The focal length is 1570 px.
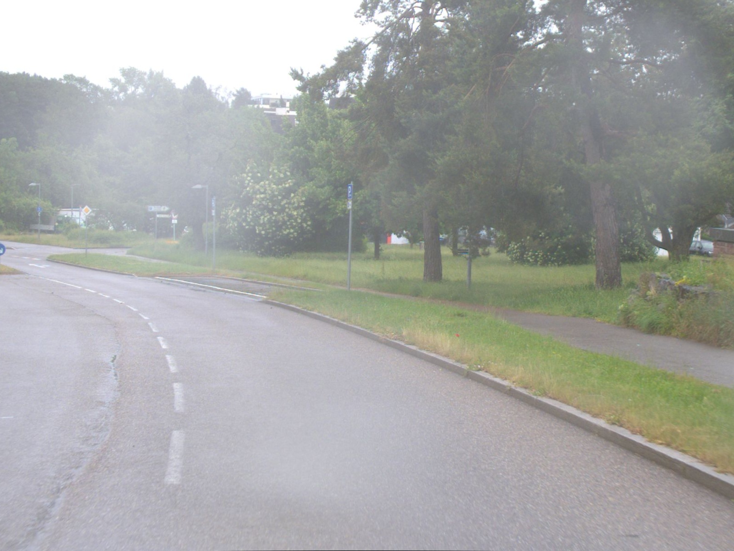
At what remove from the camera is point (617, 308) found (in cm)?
3154

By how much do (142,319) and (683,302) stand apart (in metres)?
11.2

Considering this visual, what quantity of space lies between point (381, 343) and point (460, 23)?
27399 millimetres

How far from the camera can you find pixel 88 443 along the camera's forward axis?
41.3ft

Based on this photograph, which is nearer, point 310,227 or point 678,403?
point 678,403

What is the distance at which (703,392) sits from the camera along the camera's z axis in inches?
587

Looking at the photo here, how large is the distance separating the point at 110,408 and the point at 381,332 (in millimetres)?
10742

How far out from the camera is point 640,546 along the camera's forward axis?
8178 millimetres

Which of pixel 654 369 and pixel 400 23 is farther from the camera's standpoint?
pixel 400 23

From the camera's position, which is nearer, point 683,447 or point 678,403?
point 683,447

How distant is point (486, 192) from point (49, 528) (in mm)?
32326

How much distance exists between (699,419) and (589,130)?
26.0 m

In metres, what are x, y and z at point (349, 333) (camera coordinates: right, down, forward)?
(-0.29, 0.96, 26.44)

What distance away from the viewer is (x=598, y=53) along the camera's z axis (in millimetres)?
36236

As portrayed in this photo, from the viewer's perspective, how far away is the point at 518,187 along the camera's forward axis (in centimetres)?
4338

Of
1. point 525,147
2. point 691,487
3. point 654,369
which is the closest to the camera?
point 691,487

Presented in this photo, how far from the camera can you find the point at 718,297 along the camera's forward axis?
23923mm

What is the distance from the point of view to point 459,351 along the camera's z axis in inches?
792

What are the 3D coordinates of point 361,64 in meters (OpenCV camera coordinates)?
(-0.17, -6.63, 49.69)

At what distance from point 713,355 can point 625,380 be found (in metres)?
5.72

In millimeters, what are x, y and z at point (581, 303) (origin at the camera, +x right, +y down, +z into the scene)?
(4493, 579, 32999)

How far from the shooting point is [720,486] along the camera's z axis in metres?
9.98

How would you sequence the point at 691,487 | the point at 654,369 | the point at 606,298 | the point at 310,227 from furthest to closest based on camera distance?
the point at 310,227 → the point at 606,298 → the point at 654,369 → the point at 691,487
